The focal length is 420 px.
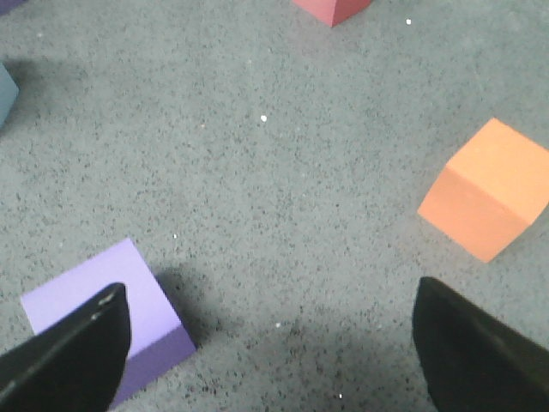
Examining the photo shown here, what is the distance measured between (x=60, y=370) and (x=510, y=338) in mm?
87

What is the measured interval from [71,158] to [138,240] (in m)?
0.096

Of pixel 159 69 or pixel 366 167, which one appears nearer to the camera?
pixel 366 167

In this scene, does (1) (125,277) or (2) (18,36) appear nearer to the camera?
(1) (125,277)

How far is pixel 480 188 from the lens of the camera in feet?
0.860

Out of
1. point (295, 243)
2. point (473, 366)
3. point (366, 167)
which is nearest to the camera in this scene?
point (473, 366)

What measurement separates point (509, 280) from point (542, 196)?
69 mm

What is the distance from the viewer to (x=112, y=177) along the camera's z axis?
330mm

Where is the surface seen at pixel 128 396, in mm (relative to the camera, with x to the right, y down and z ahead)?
(-83, 116, 245)

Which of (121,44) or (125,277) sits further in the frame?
(121,44)

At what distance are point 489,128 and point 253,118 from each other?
18.3 cm

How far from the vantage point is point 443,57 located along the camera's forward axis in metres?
0.418

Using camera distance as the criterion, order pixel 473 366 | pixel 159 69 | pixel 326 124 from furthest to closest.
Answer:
pixel 159 69
pixel 326 124
pixel 473 366

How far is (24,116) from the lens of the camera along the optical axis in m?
0.359

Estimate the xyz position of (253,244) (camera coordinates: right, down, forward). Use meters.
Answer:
(-0.013, 0.035, 0.304)

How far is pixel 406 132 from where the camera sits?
0.365 meters

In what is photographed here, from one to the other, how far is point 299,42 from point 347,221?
0.204 m

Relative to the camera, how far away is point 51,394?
0.252ft

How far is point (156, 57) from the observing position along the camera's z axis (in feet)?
1.324

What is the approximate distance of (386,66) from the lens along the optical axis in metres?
0.408

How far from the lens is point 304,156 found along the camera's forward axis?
0.348 meters

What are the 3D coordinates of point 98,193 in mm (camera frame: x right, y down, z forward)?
(-132, -2, 322)

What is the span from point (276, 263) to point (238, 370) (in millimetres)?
73
